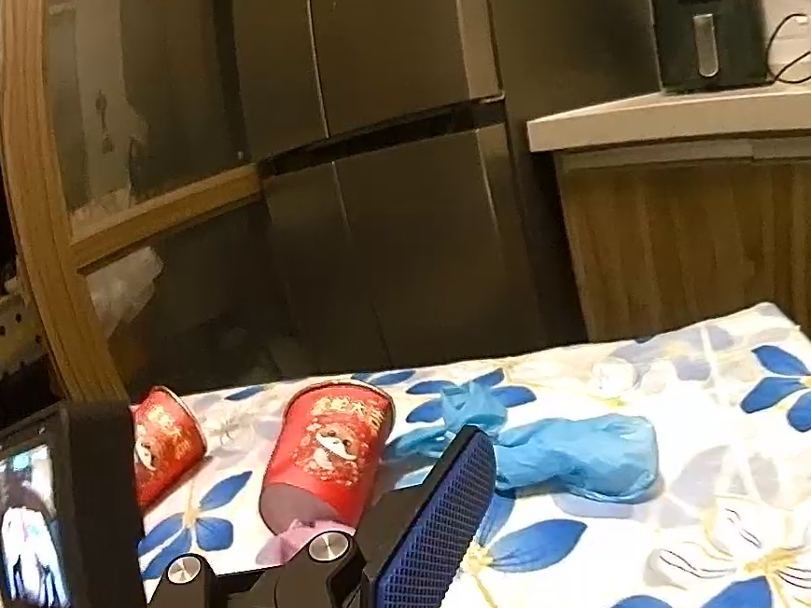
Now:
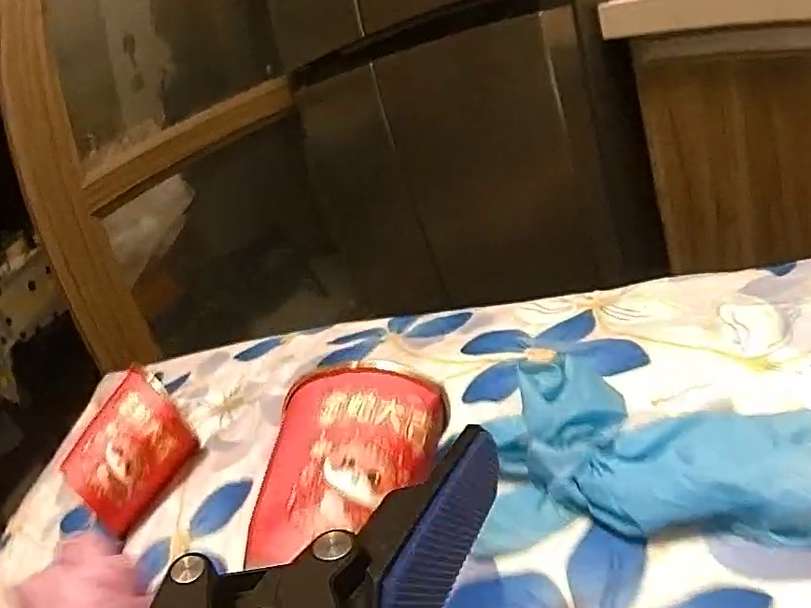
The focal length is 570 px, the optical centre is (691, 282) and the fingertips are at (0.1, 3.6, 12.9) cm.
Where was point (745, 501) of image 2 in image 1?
[570, 465]
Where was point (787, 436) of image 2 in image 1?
[601, 428]
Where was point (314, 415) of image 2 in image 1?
[307, 411]
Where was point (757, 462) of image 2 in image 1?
[577, 440]
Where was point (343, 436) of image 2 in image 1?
[330, 420]
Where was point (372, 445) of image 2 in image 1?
[348, 426]
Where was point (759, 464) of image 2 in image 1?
[579, 441]
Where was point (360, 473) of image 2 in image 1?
[339, 439]
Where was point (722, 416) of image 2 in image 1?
[565, 420]
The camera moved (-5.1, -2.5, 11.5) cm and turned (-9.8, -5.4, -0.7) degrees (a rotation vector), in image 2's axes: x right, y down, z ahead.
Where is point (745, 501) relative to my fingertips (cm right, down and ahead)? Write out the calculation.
Match in image 1: (570, 465)
Lens distortion: small
Without the rotation = (570, 465) rotated by (9.8, 5.4, 0.7) degrees = (627, 359)
Disparity in y = 359 - 501 = -142 px
Pixels from centre = 359 - 282 = 77 px
Depth = (focal length * move down - pixels from centre * move ahead) / disparity = (570 * (-2.5) - 77 * 11.5) / (-142) = (-1425 - 885.5) / (-142) = -2310.5 / (-142) = 16.3 cm
Right of the camera ~ 1.6 cm
Down from the camera ~ 6.6 cm
From the fingertips = (right, down, depth) - fingertips = (1.6, 6.6, 16.3) - (0.1, 3.6, 12.9) = (1.5, 3.0, 3.4) cm
Would closing now pinch that exact spot? no
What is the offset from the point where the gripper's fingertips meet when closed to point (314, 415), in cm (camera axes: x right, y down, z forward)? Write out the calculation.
Match in image 1: (307, 411)
Lens distortion: too large to triangulate
Depth by eye ~ 15.9 cm
Right of the camera ~ -12.9 cm
Down from the camera ~ 4.6 cm
From the fingertips = (right, down, depth) - fingertips = (-12.9, 4.6, 15.9) - (0.1, 3.6, 12.9) = (-13.0, 1.0, 3.0) cm
Would closing now pinch that exact spot? no
